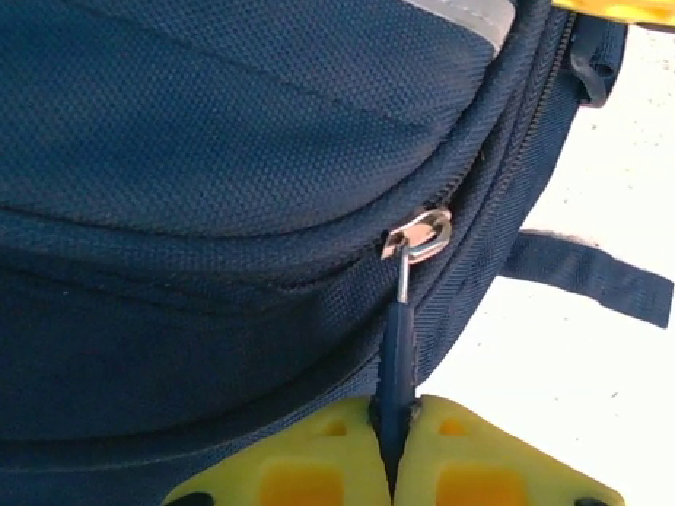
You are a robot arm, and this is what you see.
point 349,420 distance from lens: 8 centimeters
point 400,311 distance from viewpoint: 9 centimeters
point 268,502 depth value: 7 centimeters
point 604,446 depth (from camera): 26 centimeters
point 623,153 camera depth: 27 centimeters
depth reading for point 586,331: 26 centimeters
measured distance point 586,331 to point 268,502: 23 centimeters
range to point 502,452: 7 centimeters
